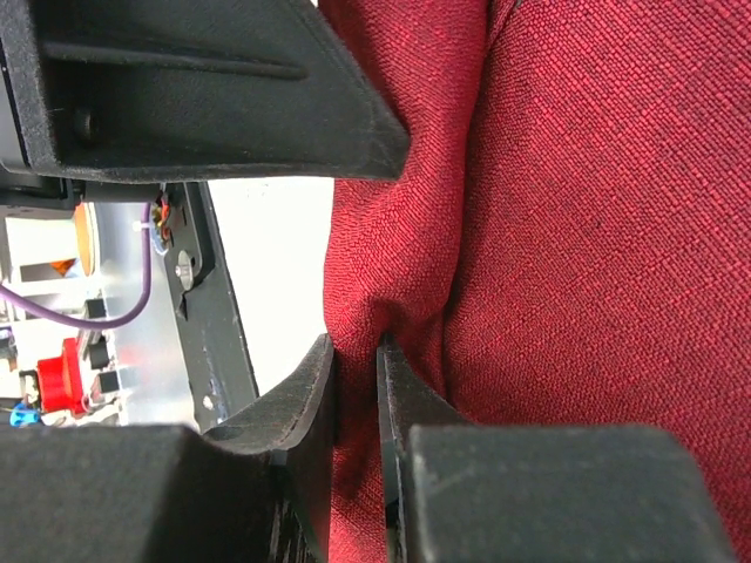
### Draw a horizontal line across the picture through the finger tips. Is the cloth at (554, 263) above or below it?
above

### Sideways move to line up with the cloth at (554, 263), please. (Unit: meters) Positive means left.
-0.049

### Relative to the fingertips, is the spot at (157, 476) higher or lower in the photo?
lower

